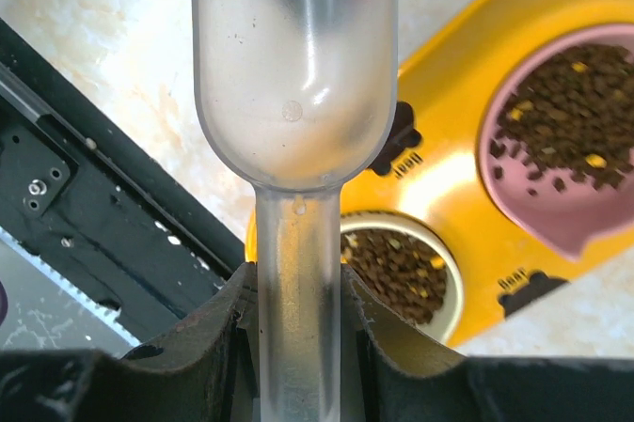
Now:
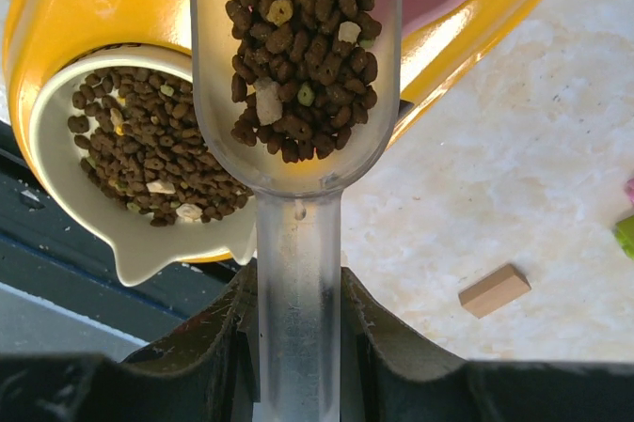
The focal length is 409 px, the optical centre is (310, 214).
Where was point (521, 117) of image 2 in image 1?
[633, 298]
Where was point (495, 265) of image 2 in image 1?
hidden
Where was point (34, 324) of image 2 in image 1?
hidden
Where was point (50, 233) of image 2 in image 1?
hidden
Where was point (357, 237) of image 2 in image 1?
hidden
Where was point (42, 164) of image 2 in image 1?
hidden
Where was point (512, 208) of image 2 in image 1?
hidden
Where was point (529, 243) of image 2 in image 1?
hidden
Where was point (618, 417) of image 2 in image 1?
on the gripper
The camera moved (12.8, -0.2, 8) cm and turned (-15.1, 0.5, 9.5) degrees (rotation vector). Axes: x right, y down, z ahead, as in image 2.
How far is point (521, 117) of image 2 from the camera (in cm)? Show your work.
In image 1: (633, 298)
Lens distortion: small
With the camera's turn undone = (633, 298) rotated by (15.1, -0.5, -9.5) degrees = (627, 136)
Parallax in x = 627 - 521 = 106 px
Pixels from centre = 627 - 310 = 317 px
Depth = (focal length * move right - pixels from centre * move ahead) / parallax = (409 * 12.8 - 317 * 8) / 106 = (5235.2 - 2536) / 106 = 2699.2 / 106 = 25.5 cm
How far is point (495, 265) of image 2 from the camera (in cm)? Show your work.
In image 1: hidden, so can't triangulate
Estimated depth: about 32.1 cm
